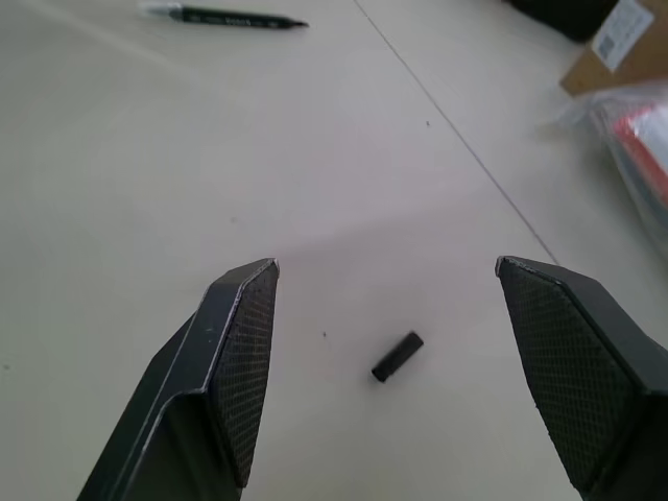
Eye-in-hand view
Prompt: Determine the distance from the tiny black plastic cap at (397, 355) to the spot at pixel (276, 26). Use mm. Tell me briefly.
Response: Estimated: 275 millimeters.

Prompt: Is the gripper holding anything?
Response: No, it's open and empty.

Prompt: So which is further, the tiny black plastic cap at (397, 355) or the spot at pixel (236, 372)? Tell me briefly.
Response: I'd go with the tiny black plastic cap at (397, 355).

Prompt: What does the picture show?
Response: A pale tabletop seen between two black gripper fingers, with a small black cylindrical piece, a marker pen, a cardboard box and a plastic bag on it.

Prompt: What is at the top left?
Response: A dark marker pen

